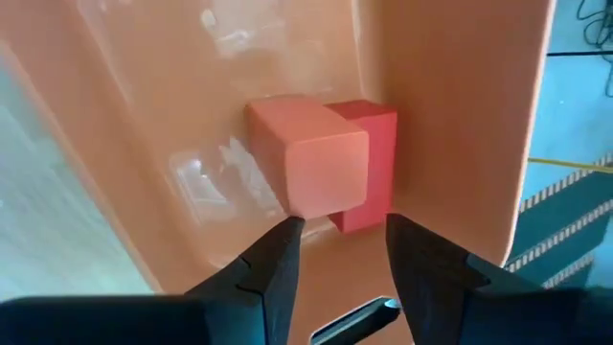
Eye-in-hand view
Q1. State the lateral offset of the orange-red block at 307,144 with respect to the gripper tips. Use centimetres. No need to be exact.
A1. Around 1 cm to the left.

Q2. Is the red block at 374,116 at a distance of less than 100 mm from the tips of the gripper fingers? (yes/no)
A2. Yes.

